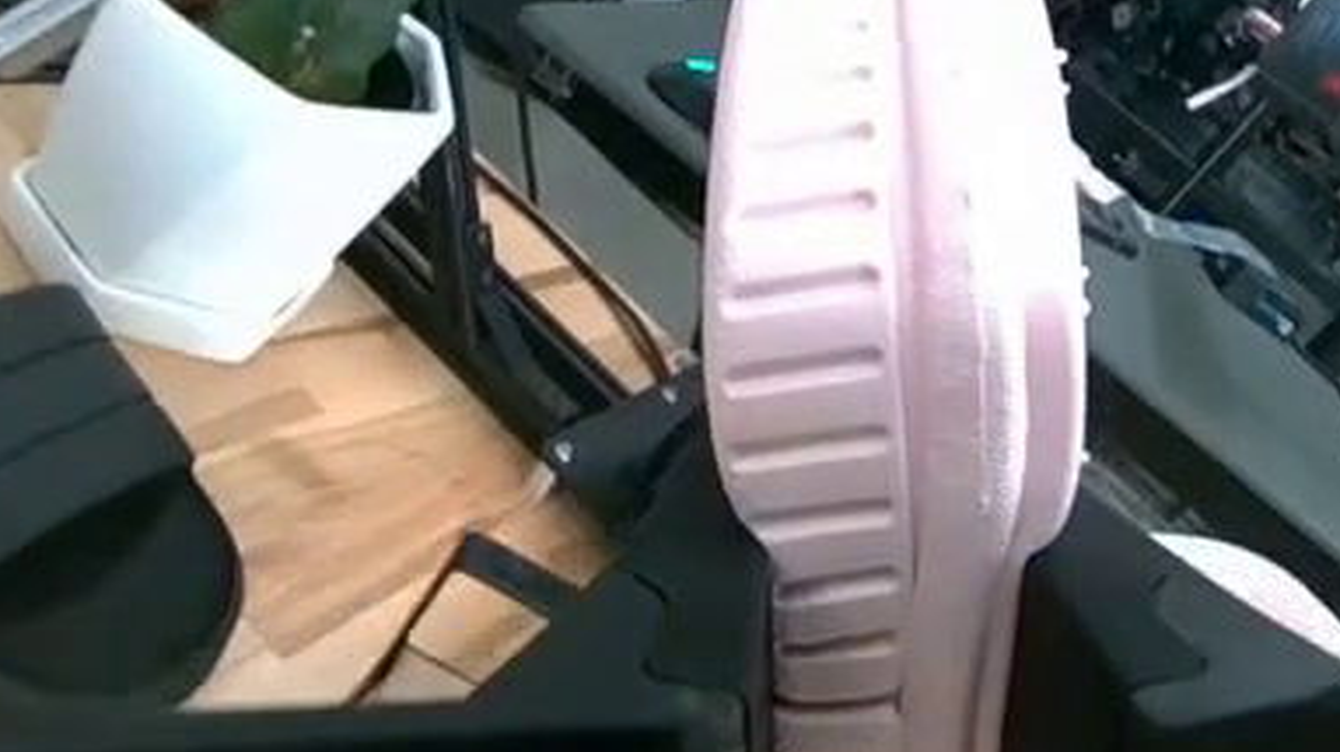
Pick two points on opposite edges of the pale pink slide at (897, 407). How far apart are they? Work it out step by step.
Real span ~ 2.7 cm
Edge pixels: (708, 407), (1082, 407)
Span in the image = 1082 - 708 = 374 px
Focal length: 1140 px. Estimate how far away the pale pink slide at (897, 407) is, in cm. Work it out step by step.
Depth = focal length * real span / span in the image = 1140 * 2.7 / 374 = 8.2 cm
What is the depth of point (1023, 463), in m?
0.082
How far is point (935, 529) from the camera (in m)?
0.083
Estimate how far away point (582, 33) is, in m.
0.889
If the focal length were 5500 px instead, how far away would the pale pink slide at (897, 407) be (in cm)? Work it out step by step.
Depth = focal length * real span / span in the image = 5500 * 2.7 / 374 = 39.7 cm
